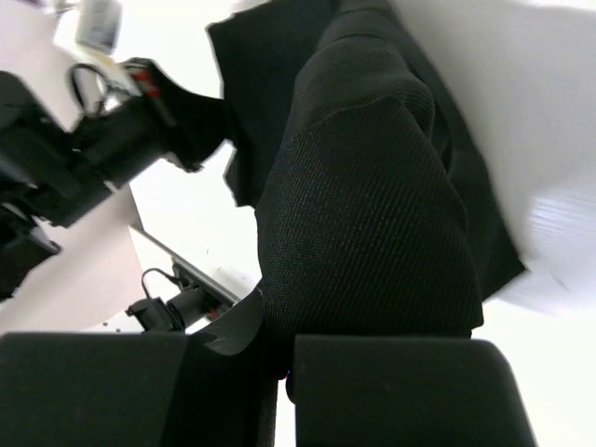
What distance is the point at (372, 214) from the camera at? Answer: 88 millimeters
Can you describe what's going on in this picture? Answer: A bunched-up piece of dark, finely ribbed fabric fills the middle of the view, just beyond the dark gripper parts at the bottom edge. More dark fabric lies flat behind it on a pale, slightly shiny surface. On the left is some blurry black equipment with cables.
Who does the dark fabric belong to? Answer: The photo can't tell me that.
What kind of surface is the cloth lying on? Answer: A smooth, whitish surface.
